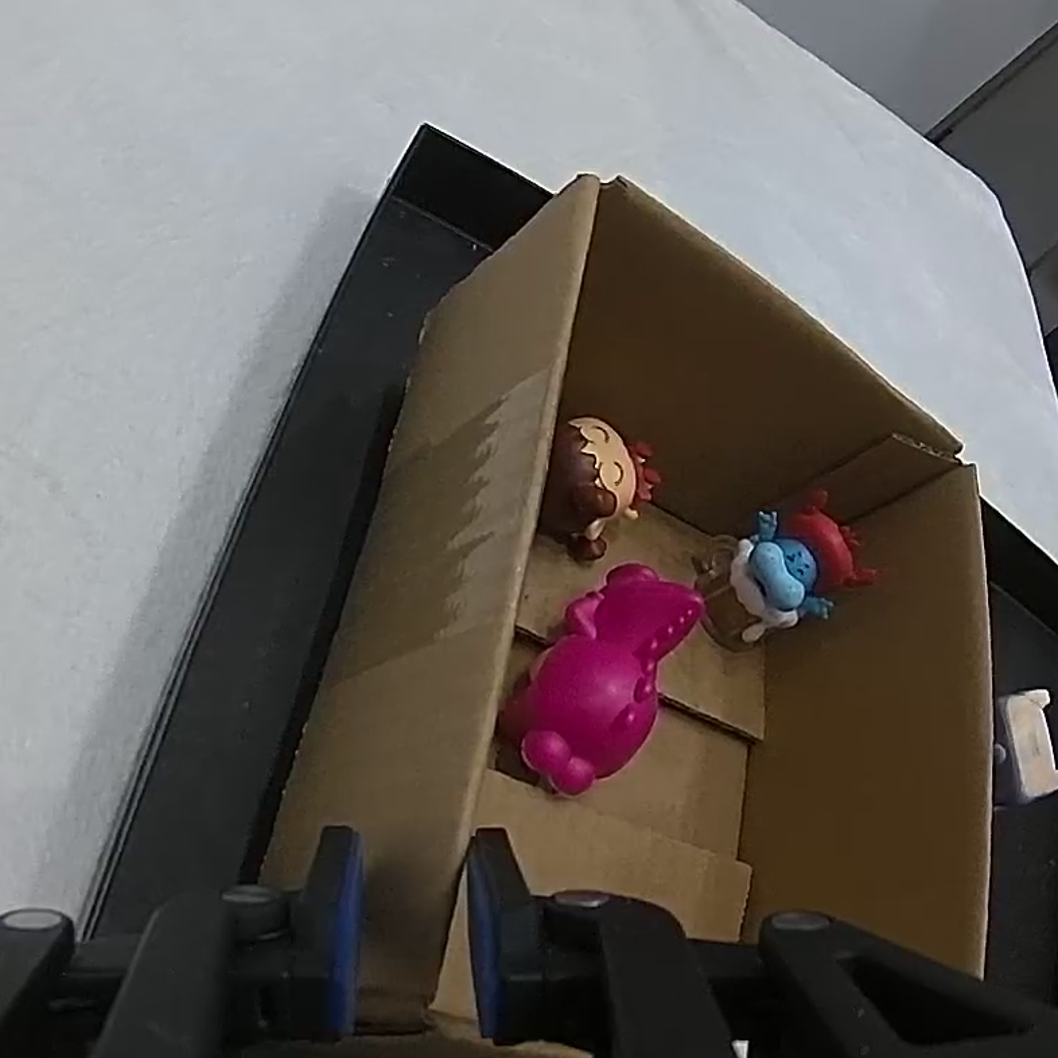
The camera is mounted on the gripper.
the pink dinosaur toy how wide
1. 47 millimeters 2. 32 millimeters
2.
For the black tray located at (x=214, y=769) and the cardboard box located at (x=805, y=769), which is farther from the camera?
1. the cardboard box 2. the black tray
1.
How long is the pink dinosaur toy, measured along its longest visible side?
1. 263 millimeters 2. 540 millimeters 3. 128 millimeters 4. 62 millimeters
4.
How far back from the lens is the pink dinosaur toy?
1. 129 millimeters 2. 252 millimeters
2.
